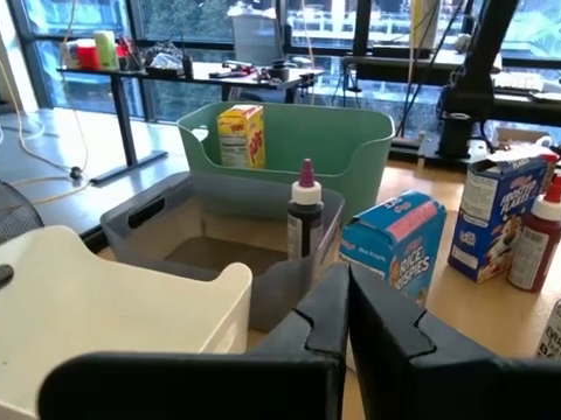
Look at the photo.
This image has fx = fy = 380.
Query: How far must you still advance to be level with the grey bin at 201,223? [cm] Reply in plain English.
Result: 32.8cm or so.
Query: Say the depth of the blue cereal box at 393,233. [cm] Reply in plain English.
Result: Roughly 22.9cm.
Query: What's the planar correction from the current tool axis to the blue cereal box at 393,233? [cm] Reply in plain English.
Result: You'd move 4.0cm to the right and 3.4cm down.
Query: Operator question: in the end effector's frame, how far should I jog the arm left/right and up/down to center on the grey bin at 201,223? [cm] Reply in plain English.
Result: It's 14.2cm to the left and 11.1cm down.
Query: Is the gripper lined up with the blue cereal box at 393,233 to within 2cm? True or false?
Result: false
